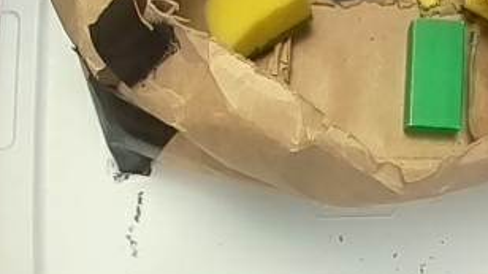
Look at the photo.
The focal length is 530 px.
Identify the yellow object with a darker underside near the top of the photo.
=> It is a sponge.
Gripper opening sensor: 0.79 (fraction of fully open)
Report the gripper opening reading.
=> The gripper opening reading is 0.79 of fully open.
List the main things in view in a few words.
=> Paper bag, sponge, green block, black tape
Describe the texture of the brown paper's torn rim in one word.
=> Crumpled
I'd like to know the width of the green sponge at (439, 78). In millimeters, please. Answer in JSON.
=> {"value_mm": 33}
